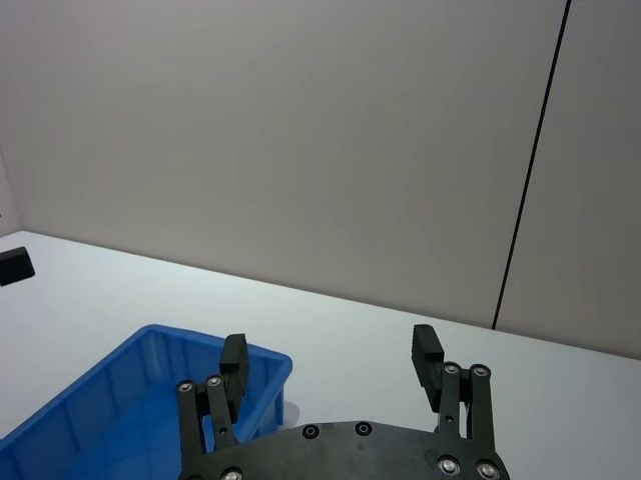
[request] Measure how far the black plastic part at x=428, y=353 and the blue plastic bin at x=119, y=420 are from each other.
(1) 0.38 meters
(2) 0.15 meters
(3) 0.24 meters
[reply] 1
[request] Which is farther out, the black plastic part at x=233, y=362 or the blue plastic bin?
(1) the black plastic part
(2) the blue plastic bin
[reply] 2
